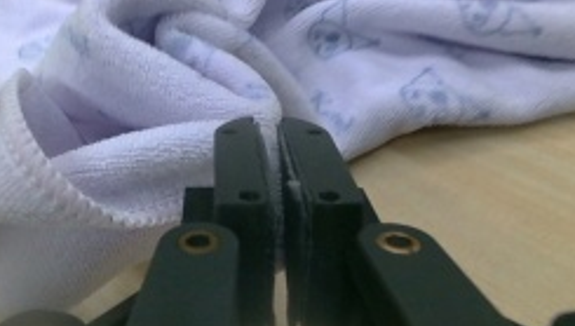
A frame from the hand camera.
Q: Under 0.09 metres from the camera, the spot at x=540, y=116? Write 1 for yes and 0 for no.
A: 0
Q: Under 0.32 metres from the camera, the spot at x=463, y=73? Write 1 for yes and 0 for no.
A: 1
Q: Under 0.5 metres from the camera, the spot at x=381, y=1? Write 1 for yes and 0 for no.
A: 1
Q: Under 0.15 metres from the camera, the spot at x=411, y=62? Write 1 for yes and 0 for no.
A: 0
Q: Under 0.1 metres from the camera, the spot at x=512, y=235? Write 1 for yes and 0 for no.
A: 0
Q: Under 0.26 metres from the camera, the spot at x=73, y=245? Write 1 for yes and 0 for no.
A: 1
